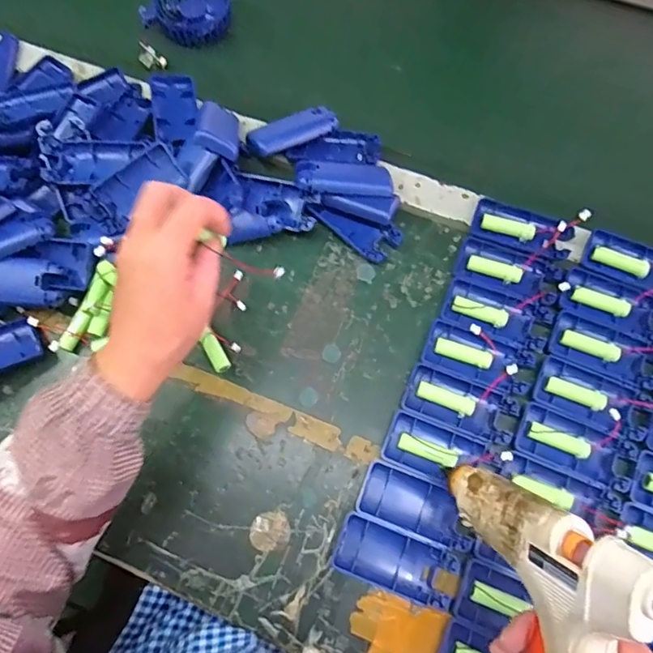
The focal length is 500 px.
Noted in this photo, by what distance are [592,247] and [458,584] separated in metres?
0.32

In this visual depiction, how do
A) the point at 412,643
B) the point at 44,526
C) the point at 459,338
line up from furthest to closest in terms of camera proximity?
the point at 459,338 → the point at 412,643 → the point at 44,526

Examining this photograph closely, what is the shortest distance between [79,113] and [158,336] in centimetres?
34.1

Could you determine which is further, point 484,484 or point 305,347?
point 305,347

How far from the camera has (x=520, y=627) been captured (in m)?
0.30

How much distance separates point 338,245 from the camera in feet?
1.63

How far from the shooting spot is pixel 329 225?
495mm

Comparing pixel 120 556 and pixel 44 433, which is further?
pixel 120 556

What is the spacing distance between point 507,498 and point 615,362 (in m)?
0.20

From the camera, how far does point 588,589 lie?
0.25 metres

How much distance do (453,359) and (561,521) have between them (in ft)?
0.61

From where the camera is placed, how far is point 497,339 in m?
0.45

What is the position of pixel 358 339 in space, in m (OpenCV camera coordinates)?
(0.030, 0.012, 0.464)

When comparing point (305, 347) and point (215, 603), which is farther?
point (305, 347)

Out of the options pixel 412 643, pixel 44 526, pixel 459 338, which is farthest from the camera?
pixel 459 338

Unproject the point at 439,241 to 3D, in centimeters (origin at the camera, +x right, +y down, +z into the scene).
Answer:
(11.1, -8.4, 49.2)

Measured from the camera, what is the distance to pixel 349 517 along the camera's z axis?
401mm

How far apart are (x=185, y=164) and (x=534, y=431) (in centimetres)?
39.9

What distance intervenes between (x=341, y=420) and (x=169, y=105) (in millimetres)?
365

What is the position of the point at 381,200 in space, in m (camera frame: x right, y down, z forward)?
(0.054, -0.122, 0.486)

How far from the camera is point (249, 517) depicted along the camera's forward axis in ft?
1.37

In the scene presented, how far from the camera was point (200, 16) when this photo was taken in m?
0.58

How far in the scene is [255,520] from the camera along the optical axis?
0.42 metres
